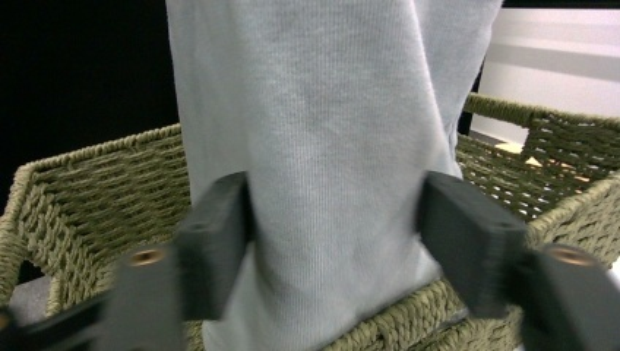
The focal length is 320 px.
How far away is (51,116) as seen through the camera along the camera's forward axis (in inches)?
24.58

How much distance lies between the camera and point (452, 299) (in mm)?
109

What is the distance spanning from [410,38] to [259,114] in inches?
1.71

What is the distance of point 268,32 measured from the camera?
82 mm

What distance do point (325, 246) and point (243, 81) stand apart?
56mm

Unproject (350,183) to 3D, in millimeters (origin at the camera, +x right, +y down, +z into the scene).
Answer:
(11, 2, 82)

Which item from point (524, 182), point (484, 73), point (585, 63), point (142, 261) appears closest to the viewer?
point (142, 261)

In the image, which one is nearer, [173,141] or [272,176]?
[272,176]

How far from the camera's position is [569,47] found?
3.641 feet

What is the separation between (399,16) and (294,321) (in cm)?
9.5

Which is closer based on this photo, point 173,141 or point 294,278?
point 294,278

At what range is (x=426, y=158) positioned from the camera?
0.091 m

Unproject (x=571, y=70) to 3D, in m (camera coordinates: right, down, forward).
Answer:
(0.937, -0.374, 1.129)

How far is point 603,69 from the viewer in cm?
105.6

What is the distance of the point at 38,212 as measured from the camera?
0.755 ft

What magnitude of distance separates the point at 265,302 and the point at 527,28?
150.3cm

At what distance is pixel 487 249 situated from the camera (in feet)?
0.219

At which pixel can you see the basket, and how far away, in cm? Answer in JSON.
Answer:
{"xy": [88, 198], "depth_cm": 27.7}
